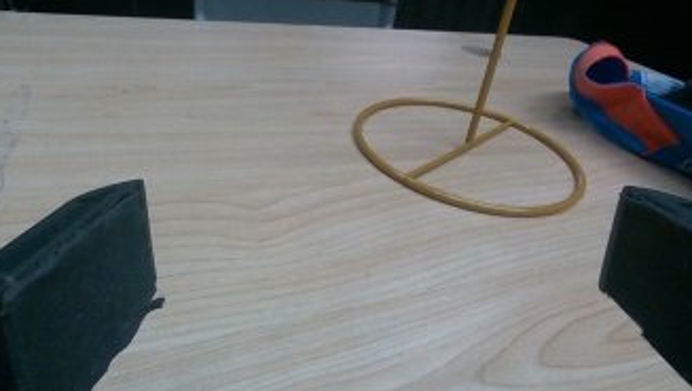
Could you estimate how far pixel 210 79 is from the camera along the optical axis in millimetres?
363

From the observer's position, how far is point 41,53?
1.162 ft

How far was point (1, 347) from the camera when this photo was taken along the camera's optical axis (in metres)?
0.053

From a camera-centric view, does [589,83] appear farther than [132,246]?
Yes

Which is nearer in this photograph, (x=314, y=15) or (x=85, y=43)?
(x=85, y=43)

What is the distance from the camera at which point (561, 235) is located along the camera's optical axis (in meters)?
0.253

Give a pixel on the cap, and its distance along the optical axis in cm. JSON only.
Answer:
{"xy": [676, 125], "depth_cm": 34.0}

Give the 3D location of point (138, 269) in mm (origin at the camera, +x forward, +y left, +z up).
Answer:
(80, 37, -13)

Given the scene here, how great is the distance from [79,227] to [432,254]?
0.577 feet

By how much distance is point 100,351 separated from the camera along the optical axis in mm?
70

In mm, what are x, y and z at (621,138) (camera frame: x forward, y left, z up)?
(372, -221, 46)

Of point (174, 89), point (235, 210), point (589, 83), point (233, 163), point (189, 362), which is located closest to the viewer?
point (189, 362)

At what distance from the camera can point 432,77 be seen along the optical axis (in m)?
0.456

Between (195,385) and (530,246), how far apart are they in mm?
174

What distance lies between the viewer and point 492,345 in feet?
0.593

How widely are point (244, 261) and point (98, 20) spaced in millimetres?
389

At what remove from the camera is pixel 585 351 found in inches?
7.28

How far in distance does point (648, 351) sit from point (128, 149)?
0.273 metres
